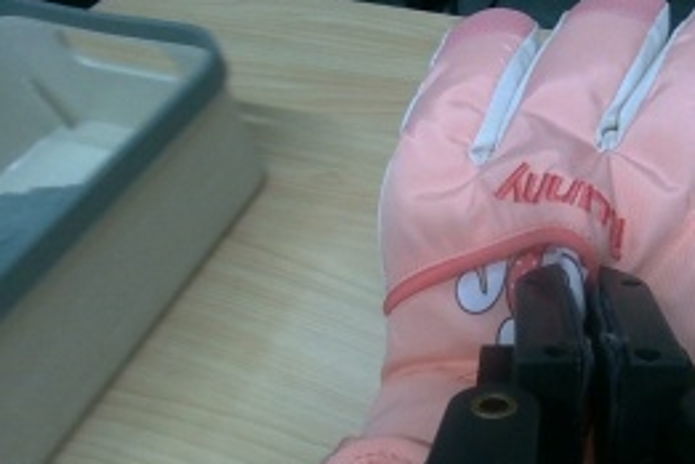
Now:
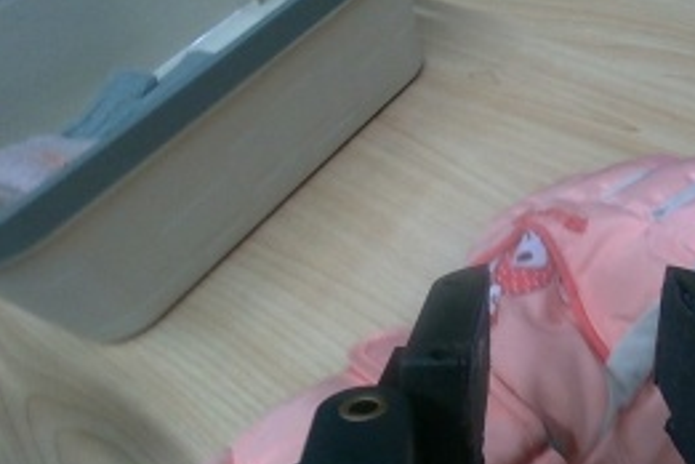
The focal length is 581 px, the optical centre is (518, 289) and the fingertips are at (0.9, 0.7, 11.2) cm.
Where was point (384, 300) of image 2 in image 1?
[274, 422]
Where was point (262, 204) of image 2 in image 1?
[121, 347]
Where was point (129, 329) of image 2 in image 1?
out of view
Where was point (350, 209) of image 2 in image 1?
[217, 335]
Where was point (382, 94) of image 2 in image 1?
[229, 212]
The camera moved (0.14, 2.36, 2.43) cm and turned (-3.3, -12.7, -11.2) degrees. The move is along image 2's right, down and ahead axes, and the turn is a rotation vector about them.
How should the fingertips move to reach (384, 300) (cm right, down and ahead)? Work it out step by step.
Same point in image 1: (274, 422)
Lens distortion: small
With the camera's turn undone = (274, 422) rotated by (3.3, 12.7, 11.2) degrees = (400, 346)
Shift in y = 346 - 300 = 46 px
Pixels from centre = 346 - 289 = 57 px
Depth = (focal length * move down - pixels from centre * move ahead) / shift = (581 * 2.36 - 57 * 2.43) / 46 = (1371.16 - 138.51) / 46 = 1232.65 / 46 = 26.8 cm
Right of the camera = (x - centre x) * depth / focal length = (384 - 518) * 26.8 / 581 = -6.2 cm
Down from the camera = (y - centre y) * depth / focal length = (300 - 289) * 26.8 / 581 = 0.5 cm
From the fingertips = (right, down, depth) - fingertips = (-6.2, 0.5, 26.8) - (0.9, 0.7, 11.2) = (-7.1, -0.2, 15.6) cm
Is that point where the fingertips would close? no
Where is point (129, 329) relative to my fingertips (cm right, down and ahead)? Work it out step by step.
Same point in image 1: out of view, so can't triangulate
Depth by eye ~ 26.9 cm
Right of the camera ~ -18.2 cm
Down from the camera ~ 1.8 cm
From the fingertips = (right, down, depth) - fingertips = (-18.2, 1.8, 26.9) - (0.9, 0.7, 11.2) = (-19.1, 1.1, 15.7) cm
Is that point where the fingertips would close? no
